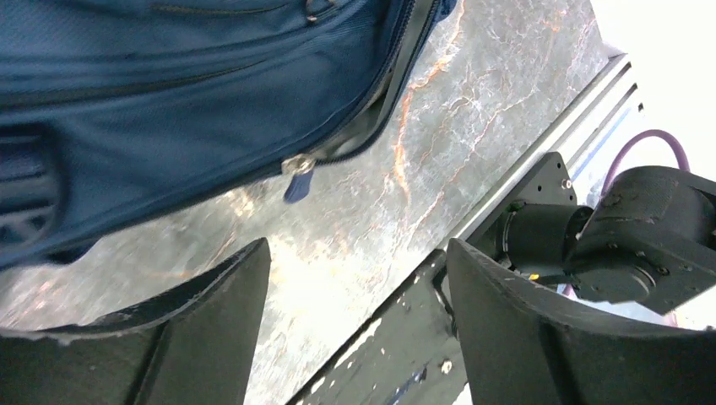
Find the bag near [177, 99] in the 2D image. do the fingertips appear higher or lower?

lower

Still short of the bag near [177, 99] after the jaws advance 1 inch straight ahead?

yes

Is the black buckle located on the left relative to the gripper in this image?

yes

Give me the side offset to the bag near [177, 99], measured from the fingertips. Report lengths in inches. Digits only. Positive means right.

-2.8

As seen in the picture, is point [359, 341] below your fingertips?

yes

